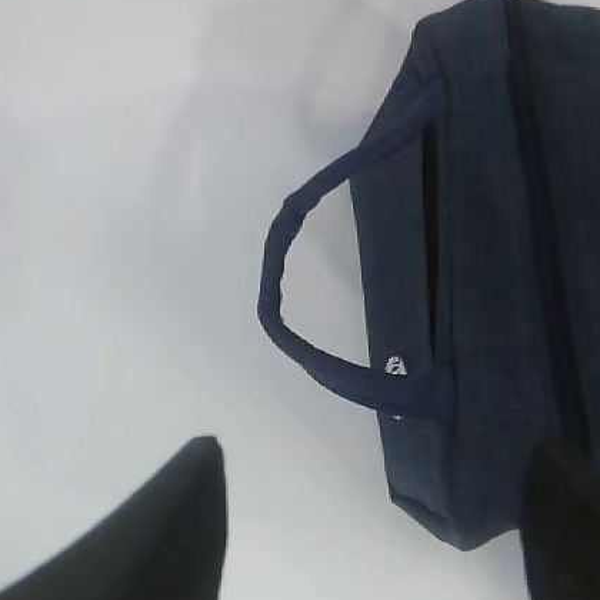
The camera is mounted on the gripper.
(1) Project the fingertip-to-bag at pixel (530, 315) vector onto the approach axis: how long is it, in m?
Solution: 0.179m.
